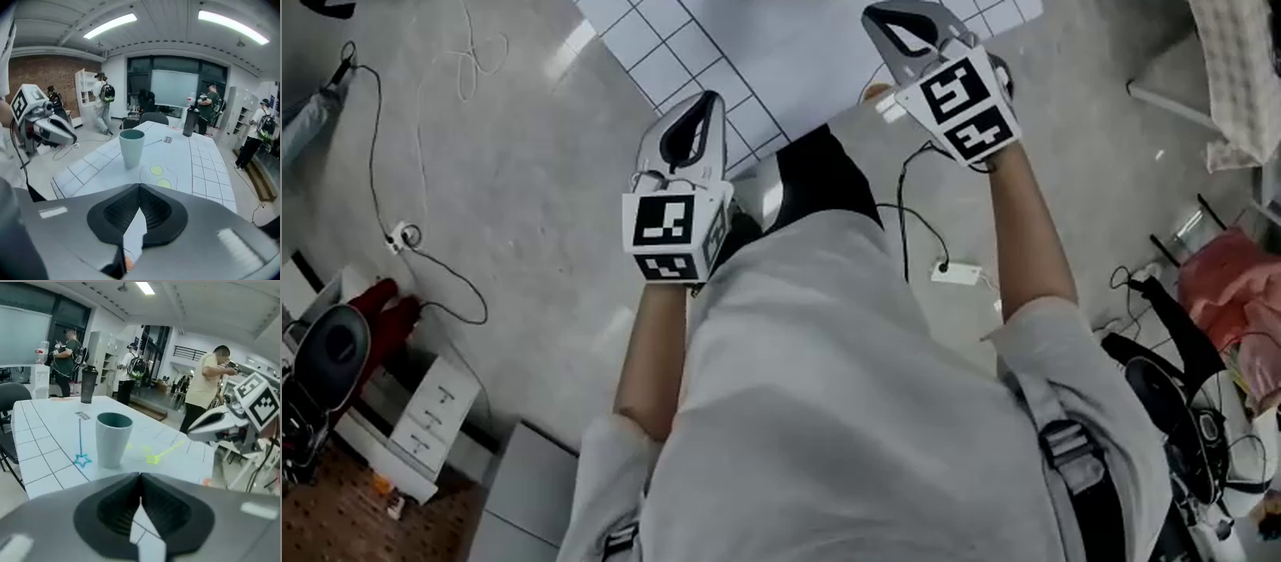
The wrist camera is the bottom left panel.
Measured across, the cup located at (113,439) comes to 6.6 cm.
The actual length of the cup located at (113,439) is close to 13.8 cm.
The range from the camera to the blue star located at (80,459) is 25.7 cm.
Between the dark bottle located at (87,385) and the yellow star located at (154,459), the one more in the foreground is the yellow star.
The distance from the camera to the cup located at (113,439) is 21.8 cm.
